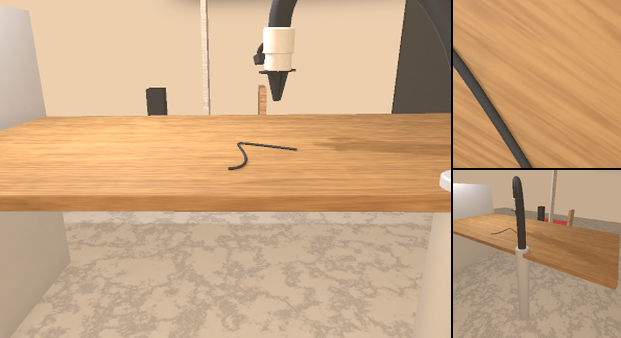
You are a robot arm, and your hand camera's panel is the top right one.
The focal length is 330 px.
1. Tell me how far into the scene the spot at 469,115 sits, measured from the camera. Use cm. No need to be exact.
It's 21 cm away.
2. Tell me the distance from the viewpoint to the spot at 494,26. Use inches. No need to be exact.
About 8 in from the camera.
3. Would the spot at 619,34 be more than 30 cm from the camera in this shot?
no
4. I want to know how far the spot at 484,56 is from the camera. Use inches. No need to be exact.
8 in, roughly.
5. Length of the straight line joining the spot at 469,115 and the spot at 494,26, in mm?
roughly 58 mm
